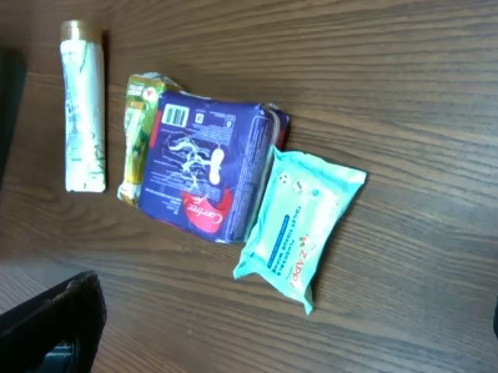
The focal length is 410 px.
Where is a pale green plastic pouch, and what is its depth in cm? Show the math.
Pixel: (313, 186)
Edge pixels: (270, 282), (321, 158)
Apparent span = sqrt((321 - 270)**2 + (282 - 158)**2) = 134 px
True span ~ 11.5 cm
Distance = focal length * true span / apparent span = 410 * 11.5 / 134 = 35.2 cm
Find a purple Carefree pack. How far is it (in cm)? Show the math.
Pixel: (216, 136)
Edge pixels: (196, 233), (225, 103)
Apparent span = sqrt((225 - 196)**2 + (233 - 103)**2) = 133 px
True span ~ 11.7 cm
Distance = focal length * true span / apparent span = 410 * 11.7 / 133 = 36.1 cm
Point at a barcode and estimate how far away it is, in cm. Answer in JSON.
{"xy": [174, 117], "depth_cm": 38.2}
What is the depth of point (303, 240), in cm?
33.5
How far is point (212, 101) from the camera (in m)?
0.370
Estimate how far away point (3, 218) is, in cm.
60.3
